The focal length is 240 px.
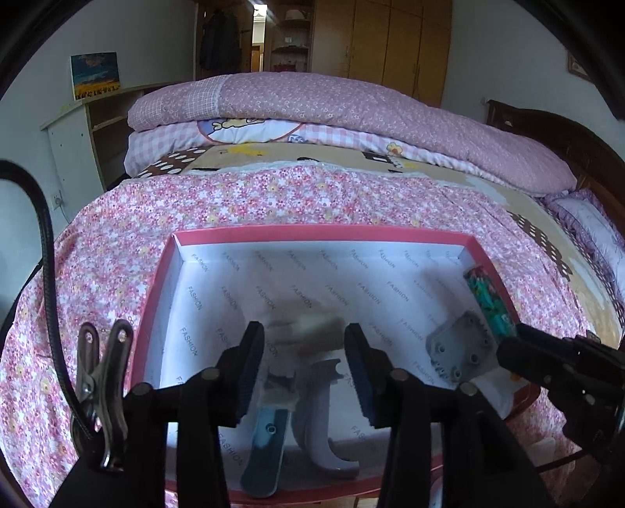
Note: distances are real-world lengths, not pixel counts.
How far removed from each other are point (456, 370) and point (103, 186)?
1.354 m

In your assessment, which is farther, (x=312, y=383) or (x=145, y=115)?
(x=145, y=115)

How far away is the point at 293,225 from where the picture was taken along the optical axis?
0.180 m

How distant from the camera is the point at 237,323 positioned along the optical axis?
0.513 ft

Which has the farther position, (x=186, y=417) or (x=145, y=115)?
(x=145, y=115)

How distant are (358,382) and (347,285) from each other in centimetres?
10.5

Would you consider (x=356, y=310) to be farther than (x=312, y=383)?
Yes

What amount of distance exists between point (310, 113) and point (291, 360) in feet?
1.852

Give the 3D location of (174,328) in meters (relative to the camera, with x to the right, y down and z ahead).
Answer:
(-0.090, 0.043, 0.148)

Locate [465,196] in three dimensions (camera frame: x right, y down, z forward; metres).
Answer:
(0.355, -0.154, 0.417)

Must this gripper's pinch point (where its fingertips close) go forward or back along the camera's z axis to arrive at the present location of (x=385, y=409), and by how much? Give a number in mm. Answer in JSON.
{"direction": "back", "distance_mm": 65}

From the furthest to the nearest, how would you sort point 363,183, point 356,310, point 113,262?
point 363,183, point 113,262, point 356,310

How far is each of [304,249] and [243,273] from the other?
2.06 inches

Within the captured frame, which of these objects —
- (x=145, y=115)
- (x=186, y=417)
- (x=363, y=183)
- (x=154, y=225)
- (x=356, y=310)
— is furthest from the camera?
(x=145, y=115)

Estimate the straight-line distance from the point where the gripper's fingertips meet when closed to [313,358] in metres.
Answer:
0.028

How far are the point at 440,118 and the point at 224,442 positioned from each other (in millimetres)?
861

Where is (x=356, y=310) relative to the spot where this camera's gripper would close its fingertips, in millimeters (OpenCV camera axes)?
(39, -3, 41)

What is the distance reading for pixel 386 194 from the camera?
13.71 inches

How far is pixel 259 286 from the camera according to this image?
178mm

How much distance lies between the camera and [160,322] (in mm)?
140

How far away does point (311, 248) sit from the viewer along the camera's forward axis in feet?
0.641

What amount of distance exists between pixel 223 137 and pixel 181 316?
53.3 cm

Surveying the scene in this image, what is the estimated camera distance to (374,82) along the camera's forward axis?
6.415 feet

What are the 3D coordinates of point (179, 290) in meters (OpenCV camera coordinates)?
(-0.095, 0.018, 0.168)

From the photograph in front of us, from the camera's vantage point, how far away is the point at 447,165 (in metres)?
0.599

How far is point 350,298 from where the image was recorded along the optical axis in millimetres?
178

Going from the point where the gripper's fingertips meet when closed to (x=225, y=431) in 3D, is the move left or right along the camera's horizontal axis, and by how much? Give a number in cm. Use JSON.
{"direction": "left", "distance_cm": 4.5}
